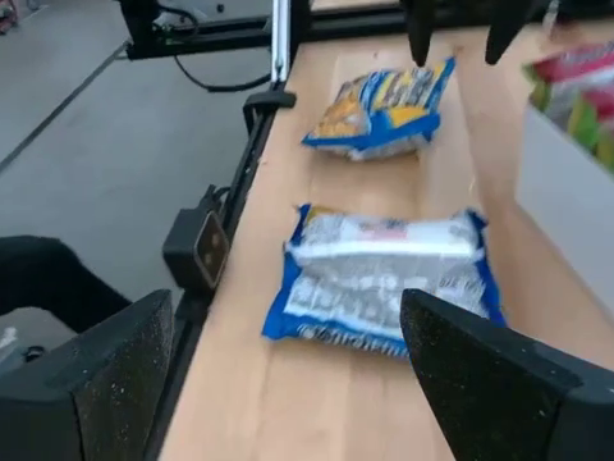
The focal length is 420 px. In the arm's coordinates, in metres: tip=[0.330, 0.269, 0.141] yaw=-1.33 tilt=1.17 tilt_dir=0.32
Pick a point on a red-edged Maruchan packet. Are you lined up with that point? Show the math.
Red-edged Maruchan packet: pixel (592, 64)
Where the gripper would land if lowered straight down: below the image
Error right in the image: about 0.187 m
Error up in the image: about 0.179 m
Image right, in the arm's axes = (cos(yaw), sin(yaw)) = (cos(-1.33), sin(-1.33)) = (0.238, -0.971)
Image up, in the arm's axes = (-sin(yaw), cos(yaw)) = (0.971, 0.238)
Move = error right * image right + error up * image up = 0.187 * (0.238, -0.971) + 0.179 * (0.971, 0.238) = (0.218, -0.139) m
Target = tip + move = (0.330, 0.269) + (0.218, -0.139) = (0.548, 0.130) m
Distance to move = sqrt(0.218^2 + (-0.139)^2) = 0.259 m
Lined up (within 0.02 m)? 0.259 >= 0.02, so no
